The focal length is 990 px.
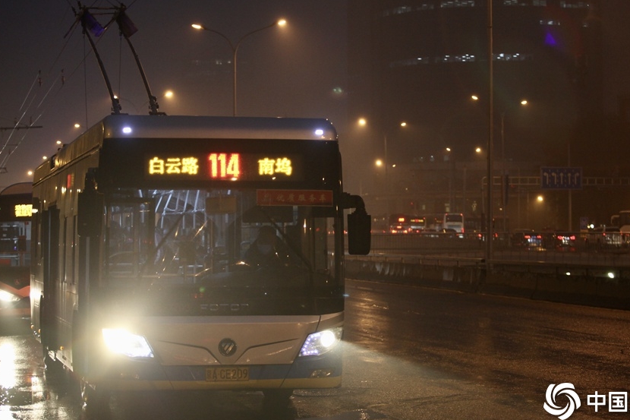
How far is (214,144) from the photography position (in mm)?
8645

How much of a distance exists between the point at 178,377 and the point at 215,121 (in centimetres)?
229

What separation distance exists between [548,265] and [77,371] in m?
19.8

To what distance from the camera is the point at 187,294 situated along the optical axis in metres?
8.17

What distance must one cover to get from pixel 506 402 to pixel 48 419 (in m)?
4.37

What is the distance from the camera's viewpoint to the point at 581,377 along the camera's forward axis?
1135 centimetres

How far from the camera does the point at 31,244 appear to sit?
47.4ft

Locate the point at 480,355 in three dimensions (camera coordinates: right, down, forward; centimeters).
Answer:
(228, 200, 1356)

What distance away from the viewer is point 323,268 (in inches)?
333

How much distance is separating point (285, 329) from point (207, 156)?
1.65 metres

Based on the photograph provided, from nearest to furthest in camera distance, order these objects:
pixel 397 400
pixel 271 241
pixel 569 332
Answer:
1. pixel 271 241
2. pixel 397 400
3. pixel 569 332

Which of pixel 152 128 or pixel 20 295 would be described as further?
pixel 20 295

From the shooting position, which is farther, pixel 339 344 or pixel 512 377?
pixel 512 377

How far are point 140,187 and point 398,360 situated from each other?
5747mm

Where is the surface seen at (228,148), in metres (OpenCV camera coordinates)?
(-0.75, -0.54, 8.63)

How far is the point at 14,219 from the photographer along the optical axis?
69.0 ft

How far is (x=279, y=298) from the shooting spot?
27.2 ft

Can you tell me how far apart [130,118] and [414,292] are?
69.5ft

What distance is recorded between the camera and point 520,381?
11078mm

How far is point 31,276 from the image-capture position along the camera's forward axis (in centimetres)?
1449

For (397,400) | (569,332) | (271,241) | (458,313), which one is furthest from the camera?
(458,313)

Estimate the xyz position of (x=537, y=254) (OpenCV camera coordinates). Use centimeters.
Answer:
(773, 153, 3414)

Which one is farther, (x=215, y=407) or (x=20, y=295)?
(x=20, y=295)
